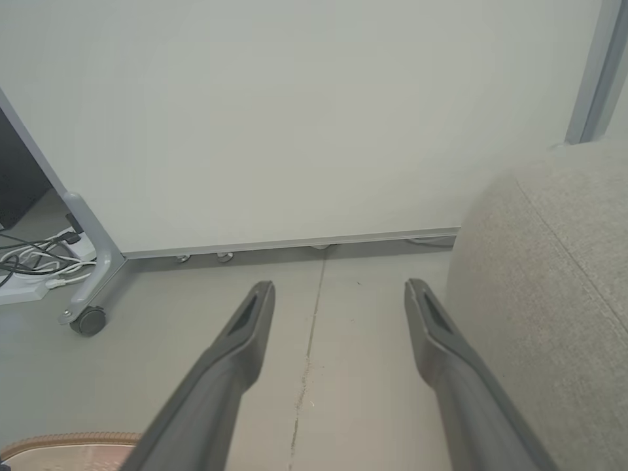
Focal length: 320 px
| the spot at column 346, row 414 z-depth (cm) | 46.0 |
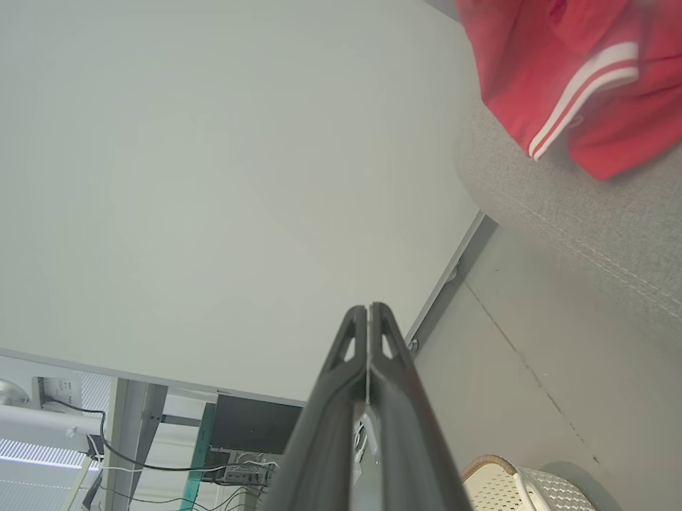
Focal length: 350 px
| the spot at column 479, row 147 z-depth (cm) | 36.6 |
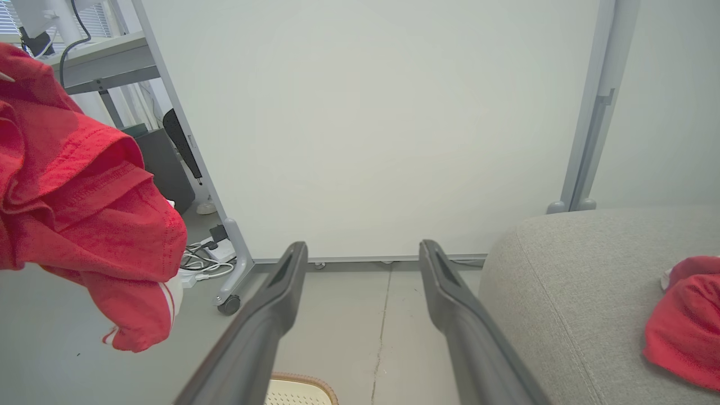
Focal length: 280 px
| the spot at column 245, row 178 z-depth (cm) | 80.1 |
